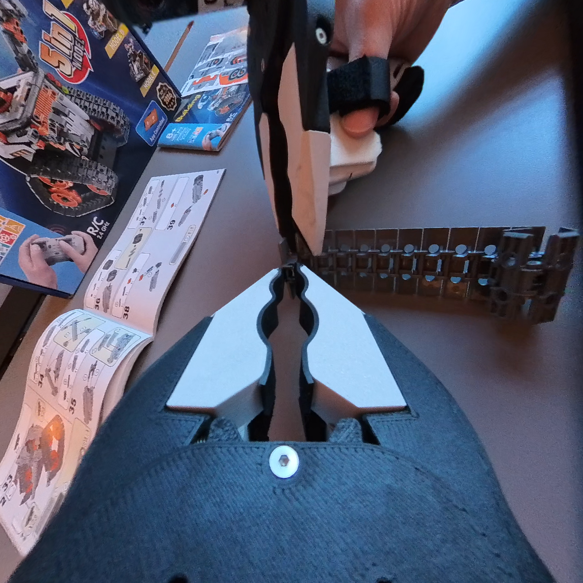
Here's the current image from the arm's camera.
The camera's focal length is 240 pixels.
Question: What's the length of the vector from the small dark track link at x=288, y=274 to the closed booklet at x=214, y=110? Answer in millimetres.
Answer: 289 millimetres

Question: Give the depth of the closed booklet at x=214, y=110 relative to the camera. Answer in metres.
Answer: 0.306 metres

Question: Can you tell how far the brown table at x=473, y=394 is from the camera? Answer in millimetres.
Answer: 119 millimetres

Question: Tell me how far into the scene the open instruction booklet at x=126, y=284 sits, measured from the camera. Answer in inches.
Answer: 9.7 inches

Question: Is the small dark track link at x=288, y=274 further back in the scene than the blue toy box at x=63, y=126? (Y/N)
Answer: N

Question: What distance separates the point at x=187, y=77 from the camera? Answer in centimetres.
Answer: 38.2 centimetres

